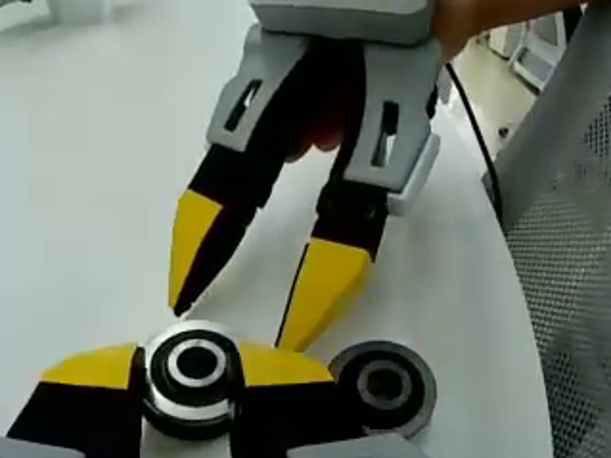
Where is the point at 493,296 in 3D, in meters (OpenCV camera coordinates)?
(0.099, 0.037, 0.195)

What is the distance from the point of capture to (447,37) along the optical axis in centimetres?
18.6

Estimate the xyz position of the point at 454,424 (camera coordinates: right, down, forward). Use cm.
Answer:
(6.3, 7.7, 14.0)

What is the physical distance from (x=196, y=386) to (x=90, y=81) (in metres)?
0.37

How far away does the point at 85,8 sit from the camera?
0.58 metres

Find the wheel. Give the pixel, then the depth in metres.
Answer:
(194, 372), 0.126 metres

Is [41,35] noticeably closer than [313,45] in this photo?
No

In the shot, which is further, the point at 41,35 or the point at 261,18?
the point at 41,35

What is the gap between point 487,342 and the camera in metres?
0.17

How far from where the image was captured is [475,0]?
7.67 inches

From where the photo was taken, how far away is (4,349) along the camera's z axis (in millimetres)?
131

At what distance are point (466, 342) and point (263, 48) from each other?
0.16m

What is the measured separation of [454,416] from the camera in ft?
0.47

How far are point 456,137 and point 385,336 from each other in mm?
223

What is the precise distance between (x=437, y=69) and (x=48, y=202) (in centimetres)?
22.0

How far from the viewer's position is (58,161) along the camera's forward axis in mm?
241

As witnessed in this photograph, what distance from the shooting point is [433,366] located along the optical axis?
0.16 meters
